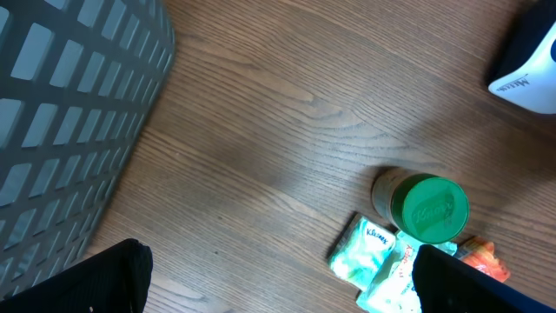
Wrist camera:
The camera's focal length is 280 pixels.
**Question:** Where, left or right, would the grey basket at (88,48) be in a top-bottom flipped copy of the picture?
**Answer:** left

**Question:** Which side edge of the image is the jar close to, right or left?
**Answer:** right

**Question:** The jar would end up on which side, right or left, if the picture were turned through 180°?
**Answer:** left

